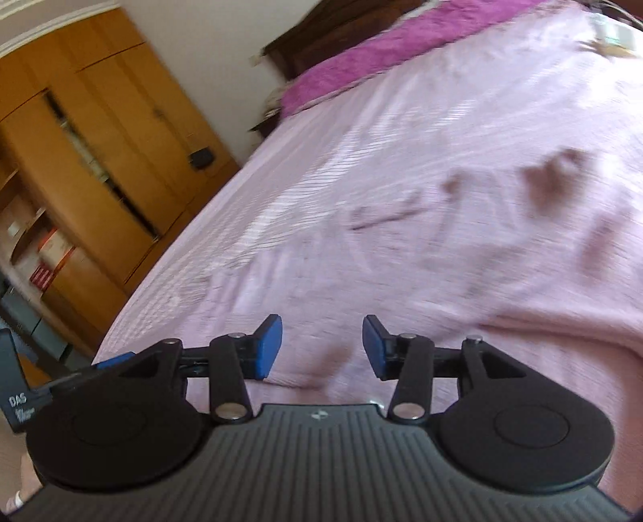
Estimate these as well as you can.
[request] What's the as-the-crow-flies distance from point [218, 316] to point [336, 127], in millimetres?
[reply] 652 mm
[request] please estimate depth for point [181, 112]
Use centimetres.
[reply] 226.0 cm
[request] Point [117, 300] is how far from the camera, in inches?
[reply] 67.8 in
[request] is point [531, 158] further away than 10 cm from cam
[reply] yes
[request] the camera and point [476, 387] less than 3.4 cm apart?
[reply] no
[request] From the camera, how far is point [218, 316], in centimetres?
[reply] 35.0 cm
